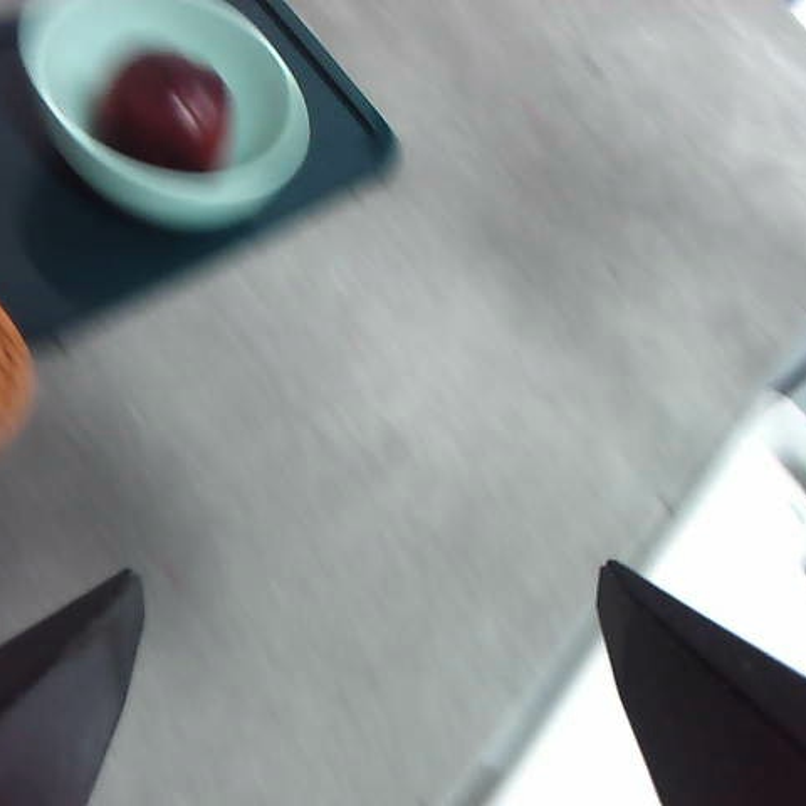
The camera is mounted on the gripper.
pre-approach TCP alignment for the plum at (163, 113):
Left by 9.7 cm, then up by 7.3 cm.
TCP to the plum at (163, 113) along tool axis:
27.0 cm.
